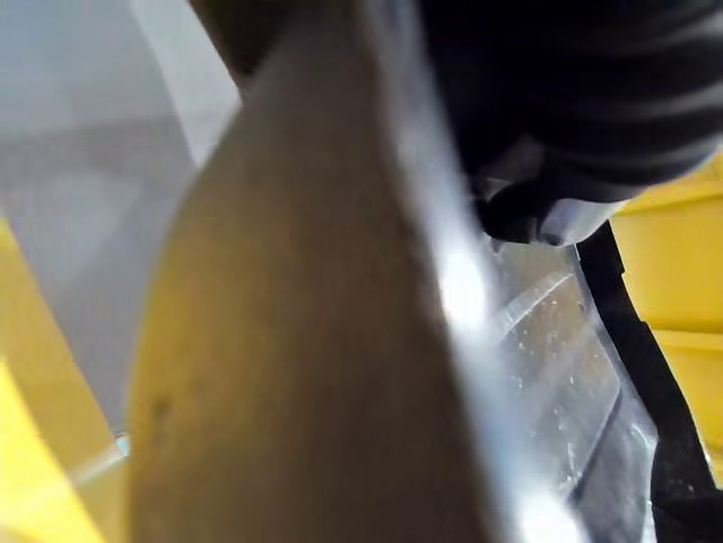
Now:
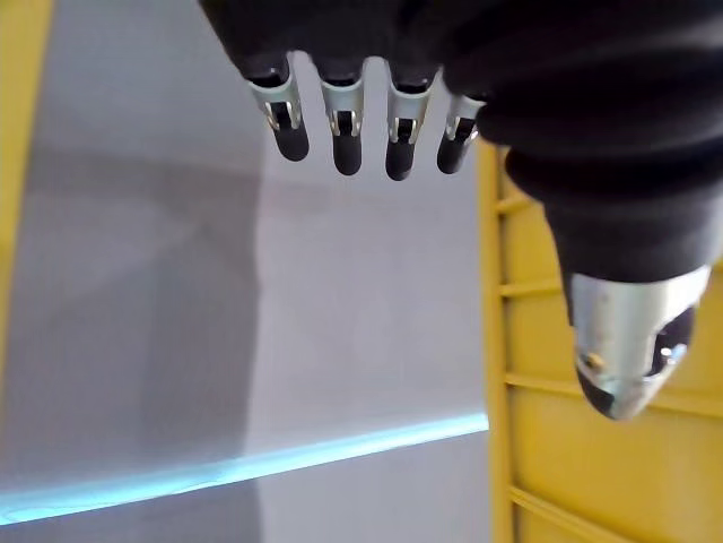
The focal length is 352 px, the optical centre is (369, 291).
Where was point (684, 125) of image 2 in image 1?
on the gripper
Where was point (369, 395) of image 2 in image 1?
hidden
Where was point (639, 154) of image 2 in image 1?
on the gripper
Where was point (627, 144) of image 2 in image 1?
on the gripper
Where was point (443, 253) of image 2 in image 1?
hidden
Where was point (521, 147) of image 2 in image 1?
on the gripper
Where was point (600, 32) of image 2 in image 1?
on the gripper
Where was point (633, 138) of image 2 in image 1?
on the gripper
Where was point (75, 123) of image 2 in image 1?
out of view
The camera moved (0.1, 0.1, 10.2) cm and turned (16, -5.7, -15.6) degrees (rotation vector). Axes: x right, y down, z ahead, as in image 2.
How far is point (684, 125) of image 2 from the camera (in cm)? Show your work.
Same point in image 1: it moves with the camera, so can't triangulate
Depth ≈ 8.8 cm
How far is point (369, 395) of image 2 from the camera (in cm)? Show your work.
Same point in image 1: hidden, so can't triangulate
Depth ≈ 74.9 cm
